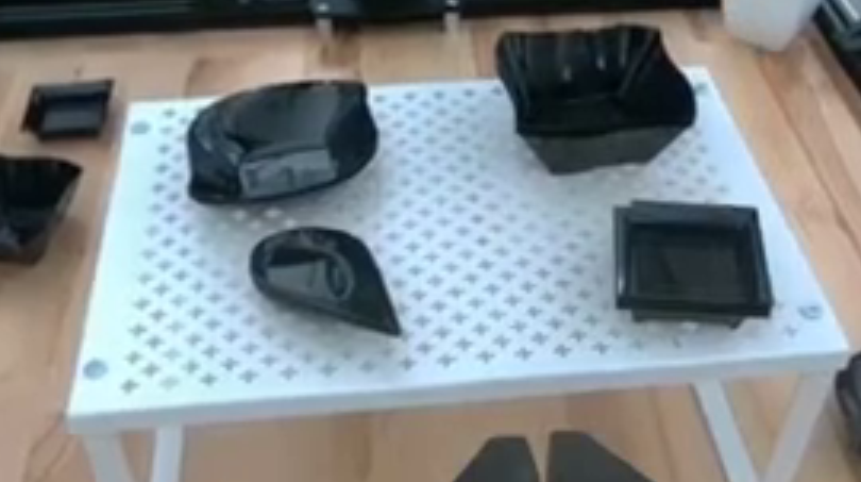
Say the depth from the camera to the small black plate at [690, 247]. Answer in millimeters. Close to 446 millimeters.
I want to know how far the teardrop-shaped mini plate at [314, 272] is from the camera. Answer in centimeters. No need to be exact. Its depth is about 43 centimeters.
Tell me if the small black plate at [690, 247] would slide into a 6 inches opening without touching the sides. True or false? True
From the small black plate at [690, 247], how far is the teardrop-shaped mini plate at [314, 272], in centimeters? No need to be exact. Somewhere around 16 centimeters.
